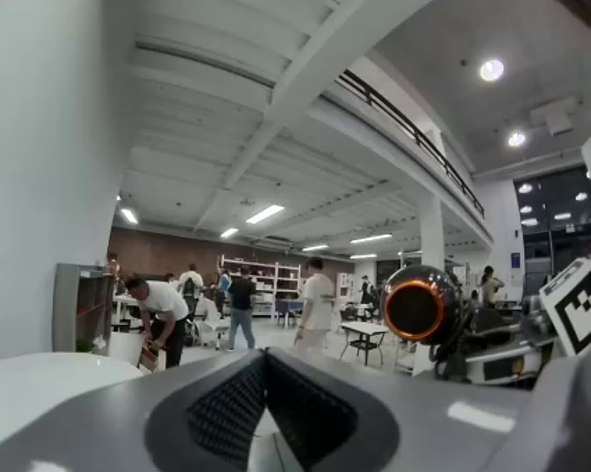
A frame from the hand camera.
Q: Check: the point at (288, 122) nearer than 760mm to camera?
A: no
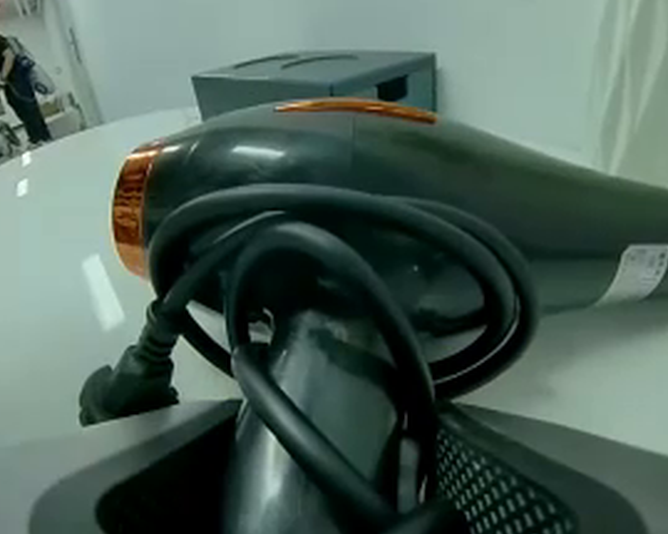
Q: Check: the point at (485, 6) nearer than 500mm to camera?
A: yes
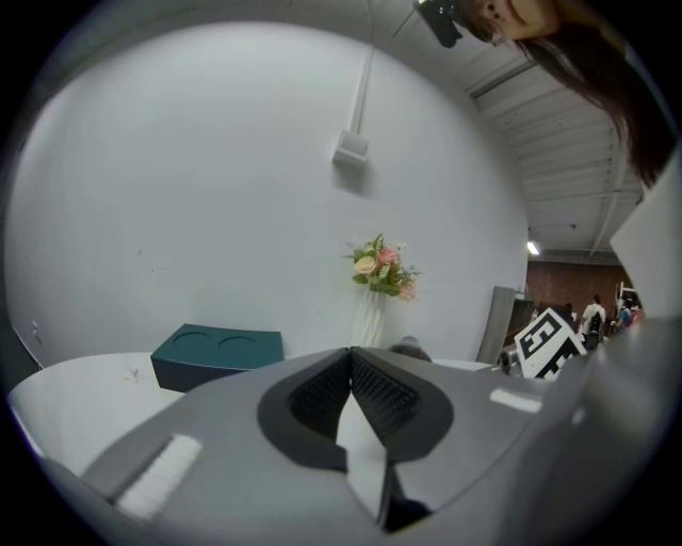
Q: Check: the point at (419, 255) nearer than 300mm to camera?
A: no
